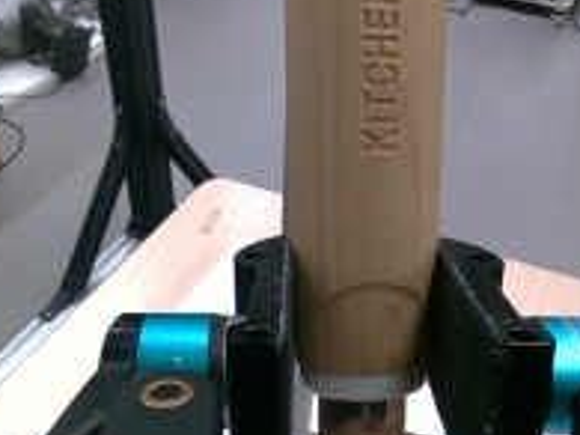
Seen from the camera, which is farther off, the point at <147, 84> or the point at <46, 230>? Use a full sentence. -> Of the pair the point at <147, 84> and the point at <46, 230>, the one farther out is the point at <46, 230>.
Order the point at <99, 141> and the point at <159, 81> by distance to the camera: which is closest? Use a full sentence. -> From the camera's viewpoint, the closer of the point at <99, 141> and the point at <159, 81> is the point at <159, 81>.
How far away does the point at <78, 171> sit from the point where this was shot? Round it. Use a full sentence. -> From the look of it, the point at <78, 171> is 181 centimeters from the camera.
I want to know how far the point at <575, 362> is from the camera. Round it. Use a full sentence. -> Looking through the camera, the point at <575, 362> is about 8 centimeters away.
